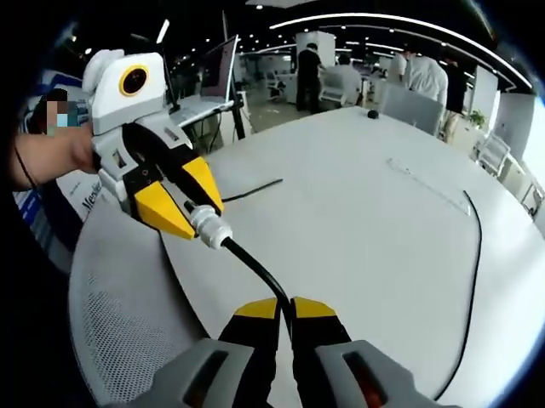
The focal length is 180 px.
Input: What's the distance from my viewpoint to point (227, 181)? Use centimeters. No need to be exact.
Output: 43 cm
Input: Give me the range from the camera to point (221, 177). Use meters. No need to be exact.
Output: 0.44 m
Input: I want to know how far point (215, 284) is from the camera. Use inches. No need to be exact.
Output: 10 in
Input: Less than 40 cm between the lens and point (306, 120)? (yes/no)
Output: no
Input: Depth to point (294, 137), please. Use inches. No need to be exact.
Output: 23 in
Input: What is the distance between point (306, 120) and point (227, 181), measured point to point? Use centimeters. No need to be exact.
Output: 49 cm
